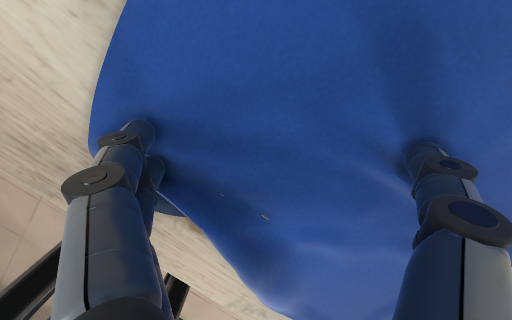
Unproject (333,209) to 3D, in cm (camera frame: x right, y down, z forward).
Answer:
(4.8, 3.1, 14.3)

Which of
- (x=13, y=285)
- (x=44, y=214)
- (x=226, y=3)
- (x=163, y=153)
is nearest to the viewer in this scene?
(x=226, y=3)

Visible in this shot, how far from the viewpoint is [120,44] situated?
11.4 centimetres

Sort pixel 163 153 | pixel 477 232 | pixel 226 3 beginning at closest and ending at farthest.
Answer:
pixel 477 232 → pixel 226 3 → pixel 163 153

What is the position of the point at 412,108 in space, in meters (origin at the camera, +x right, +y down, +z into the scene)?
(0.079, -0.026, 0.116)

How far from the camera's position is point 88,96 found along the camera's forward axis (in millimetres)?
131

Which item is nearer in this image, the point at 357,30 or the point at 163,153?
the point at 357,30

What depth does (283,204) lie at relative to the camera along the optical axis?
145mm

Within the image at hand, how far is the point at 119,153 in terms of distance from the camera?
3.49 inches

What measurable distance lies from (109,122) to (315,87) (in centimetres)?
11.5

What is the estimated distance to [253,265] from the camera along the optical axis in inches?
5.72

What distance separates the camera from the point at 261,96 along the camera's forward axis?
120 millimetres

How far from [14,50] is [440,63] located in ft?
0.71

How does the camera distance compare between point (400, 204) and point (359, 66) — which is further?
point (400, 204)

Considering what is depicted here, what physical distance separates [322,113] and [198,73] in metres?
0.07

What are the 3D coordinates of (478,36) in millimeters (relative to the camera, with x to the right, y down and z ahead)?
(98, -55, 102)

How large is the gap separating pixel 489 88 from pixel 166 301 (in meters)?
0.16

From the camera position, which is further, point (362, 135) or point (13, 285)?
point (13, 285)

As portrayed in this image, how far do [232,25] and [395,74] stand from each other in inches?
3.19

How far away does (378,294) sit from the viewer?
168 millimetres

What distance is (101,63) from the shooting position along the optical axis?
124mm

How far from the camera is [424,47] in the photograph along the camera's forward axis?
0.346 ft

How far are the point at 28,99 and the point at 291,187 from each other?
0.533 feet
